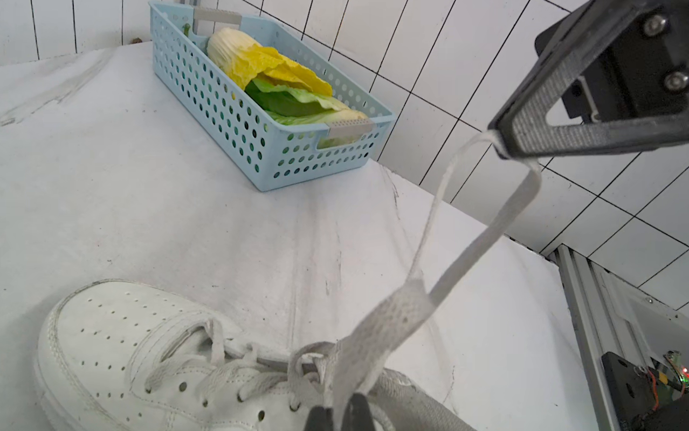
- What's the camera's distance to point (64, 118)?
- 0.335 m
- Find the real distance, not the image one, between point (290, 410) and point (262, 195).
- 0.257 m
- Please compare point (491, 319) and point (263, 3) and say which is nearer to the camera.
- Point (491, 319)
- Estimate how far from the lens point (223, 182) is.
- 0.367 m
